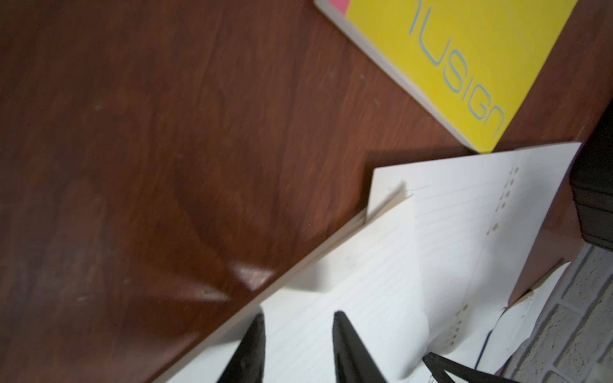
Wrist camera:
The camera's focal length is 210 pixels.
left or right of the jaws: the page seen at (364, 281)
right
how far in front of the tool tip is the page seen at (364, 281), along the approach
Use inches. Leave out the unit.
1.1
